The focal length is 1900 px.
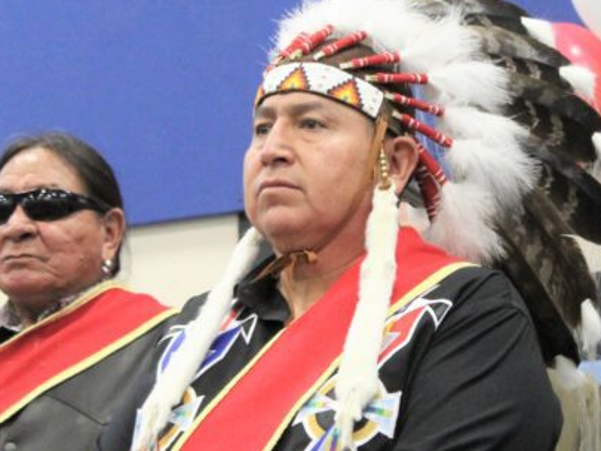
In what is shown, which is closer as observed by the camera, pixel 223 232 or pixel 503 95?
pixel 503 95

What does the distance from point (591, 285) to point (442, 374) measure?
1.78ft

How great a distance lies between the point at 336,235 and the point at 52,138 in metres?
0.83

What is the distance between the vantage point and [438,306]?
221 cm

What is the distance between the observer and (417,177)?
2.53 m

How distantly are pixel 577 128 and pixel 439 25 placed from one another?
0.84ft

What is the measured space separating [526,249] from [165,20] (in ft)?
8.63

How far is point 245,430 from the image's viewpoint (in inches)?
86.3

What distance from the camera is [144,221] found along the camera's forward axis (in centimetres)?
495

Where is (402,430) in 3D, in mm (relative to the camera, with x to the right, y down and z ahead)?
(114, 229, 2116)

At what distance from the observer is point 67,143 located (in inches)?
121

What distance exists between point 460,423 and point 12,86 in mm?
3387

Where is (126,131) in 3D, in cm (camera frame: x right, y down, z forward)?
(-46, -25, 505)

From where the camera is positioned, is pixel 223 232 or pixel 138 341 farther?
pixel 223 232

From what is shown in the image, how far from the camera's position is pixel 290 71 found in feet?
8.04

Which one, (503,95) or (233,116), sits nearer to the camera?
(503,95)

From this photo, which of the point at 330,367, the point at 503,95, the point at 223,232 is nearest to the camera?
the point at 330,367

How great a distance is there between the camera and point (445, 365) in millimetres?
2143

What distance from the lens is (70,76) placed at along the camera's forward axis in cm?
518

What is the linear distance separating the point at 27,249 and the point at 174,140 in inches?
79.8

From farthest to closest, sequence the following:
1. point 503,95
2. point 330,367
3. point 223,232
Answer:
point 223,232 > point 503,95 > point 330,367

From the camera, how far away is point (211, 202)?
4.87 m

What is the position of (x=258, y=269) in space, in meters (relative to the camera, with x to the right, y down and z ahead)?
(-0.05, 0.06, 2.46)
